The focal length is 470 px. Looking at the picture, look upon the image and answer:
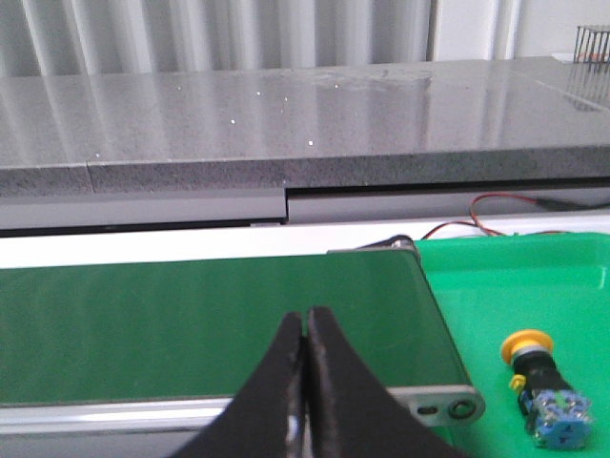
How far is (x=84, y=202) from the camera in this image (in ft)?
1.89

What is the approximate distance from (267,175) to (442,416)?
1.126 ft

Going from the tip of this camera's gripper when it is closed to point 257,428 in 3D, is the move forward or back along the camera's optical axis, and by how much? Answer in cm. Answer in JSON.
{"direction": "back", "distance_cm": 5.0}

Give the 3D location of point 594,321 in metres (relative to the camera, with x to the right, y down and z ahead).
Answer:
(0.253, 0.089, 0.410)

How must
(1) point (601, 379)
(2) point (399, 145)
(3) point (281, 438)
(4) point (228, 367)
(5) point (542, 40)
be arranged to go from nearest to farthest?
(3) point (281, 438) → (4) point (228, 367) → (1) point (601, 379) → (2) point (399, 145) → (5) point (542, 40)

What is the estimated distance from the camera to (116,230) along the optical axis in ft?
1.97

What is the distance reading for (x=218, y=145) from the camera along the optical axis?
58.0cm

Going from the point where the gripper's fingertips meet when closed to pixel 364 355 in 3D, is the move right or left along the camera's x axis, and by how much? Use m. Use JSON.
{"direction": "right", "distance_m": 0.036}

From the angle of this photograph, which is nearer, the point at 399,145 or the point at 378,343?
the point at 378,343

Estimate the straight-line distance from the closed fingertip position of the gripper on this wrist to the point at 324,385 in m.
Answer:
0.04

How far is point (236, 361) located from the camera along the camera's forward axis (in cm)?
29.5

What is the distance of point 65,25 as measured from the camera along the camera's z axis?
3.223ft

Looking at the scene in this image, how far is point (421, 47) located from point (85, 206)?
0.75m

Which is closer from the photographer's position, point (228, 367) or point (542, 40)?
point (228, 367)

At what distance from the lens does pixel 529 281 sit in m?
0.46

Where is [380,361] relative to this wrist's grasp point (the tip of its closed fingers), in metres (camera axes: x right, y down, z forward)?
(0.045, 0.056, 0.172)

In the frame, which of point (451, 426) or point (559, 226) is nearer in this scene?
point (451, 426)

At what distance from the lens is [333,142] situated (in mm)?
575

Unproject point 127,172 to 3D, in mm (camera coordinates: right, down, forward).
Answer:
(-201, -53, 543)

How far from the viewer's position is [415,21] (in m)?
0.97

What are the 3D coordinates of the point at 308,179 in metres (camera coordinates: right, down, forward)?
(0.007, -0.045, 0.549)

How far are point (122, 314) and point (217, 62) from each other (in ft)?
2.57

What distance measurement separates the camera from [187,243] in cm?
55.7

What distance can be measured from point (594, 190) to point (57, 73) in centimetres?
102.0

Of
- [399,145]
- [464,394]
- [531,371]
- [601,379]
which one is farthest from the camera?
[399,145]

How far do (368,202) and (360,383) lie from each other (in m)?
0.51

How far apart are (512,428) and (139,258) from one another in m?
0.40
